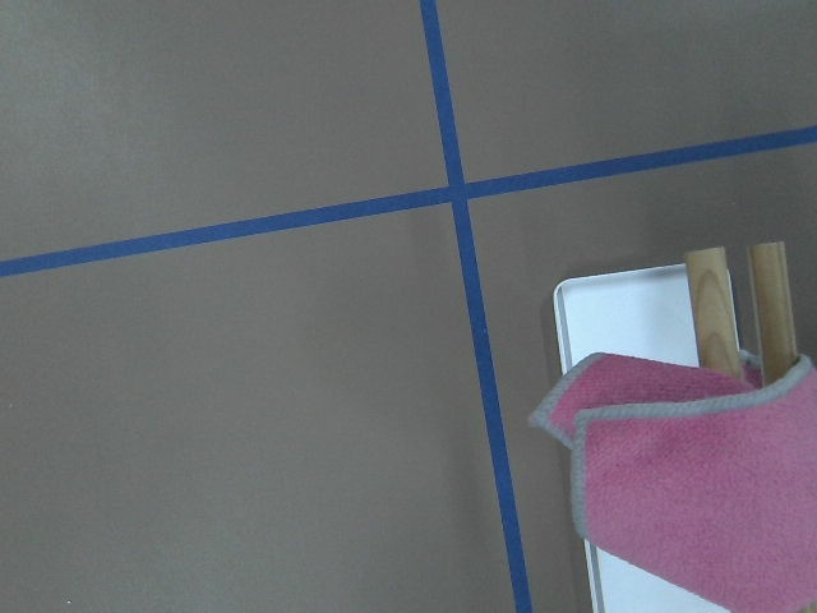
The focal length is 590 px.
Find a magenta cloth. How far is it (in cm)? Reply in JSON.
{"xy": [696, 460], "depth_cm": 21.4}
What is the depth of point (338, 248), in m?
0.38
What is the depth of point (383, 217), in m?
0.38
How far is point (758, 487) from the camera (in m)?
0.22
